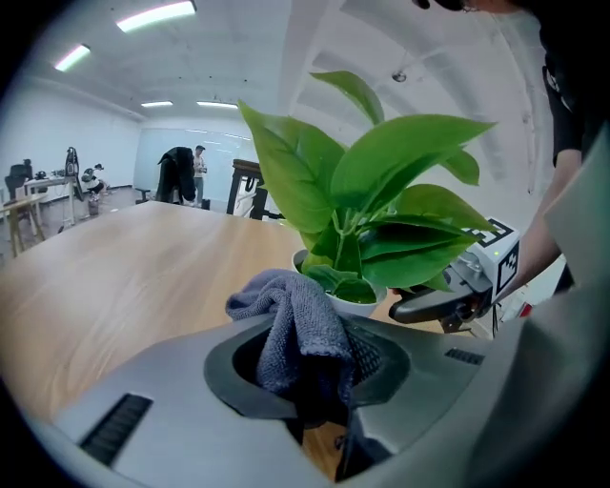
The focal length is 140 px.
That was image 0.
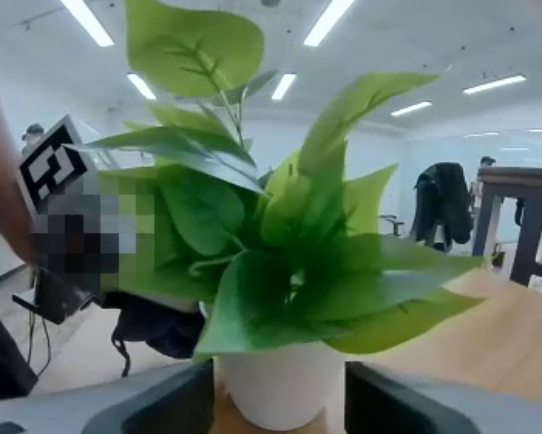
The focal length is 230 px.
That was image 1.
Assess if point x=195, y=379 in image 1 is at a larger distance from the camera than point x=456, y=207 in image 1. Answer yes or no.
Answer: no
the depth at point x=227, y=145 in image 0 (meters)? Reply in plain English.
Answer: 3.82 m from the camera.
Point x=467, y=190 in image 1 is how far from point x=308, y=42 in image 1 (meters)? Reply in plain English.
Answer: Close to 2.49 m.
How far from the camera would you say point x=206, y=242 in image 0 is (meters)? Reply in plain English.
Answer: That's 0.34 m.
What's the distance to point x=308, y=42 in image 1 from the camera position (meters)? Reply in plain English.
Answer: It's 2.63 m away.
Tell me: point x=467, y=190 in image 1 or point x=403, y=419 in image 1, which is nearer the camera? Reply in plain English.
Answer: Point x=403, y=419 in image 1, it seems.
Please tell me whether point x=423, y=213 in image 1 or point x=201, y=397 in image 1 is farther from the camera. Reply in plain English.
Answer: Point x=423, y=213 in image 1 is farther.
